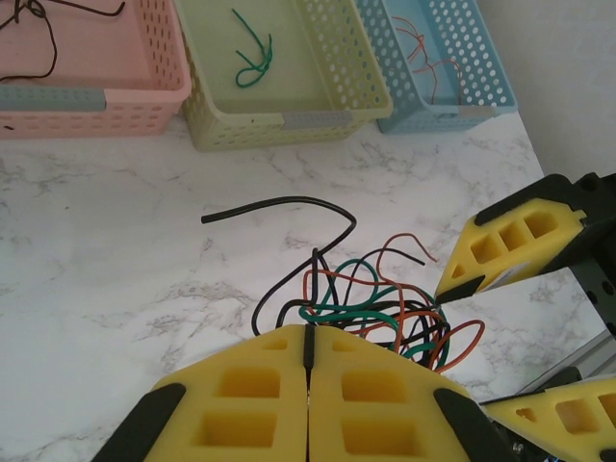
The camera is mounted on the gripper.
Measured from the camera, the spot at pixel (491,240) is 6.3 inches away.
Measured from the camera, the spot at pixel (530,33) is 28.7 inches away.
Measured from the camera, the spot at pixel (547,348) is 21.7 inches away.
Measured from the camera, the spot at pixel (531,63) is 29.0 inches away.
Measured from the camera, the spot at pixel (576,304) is 24.4 inches away.
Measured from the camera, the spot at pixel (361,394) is 2.9 inches away.
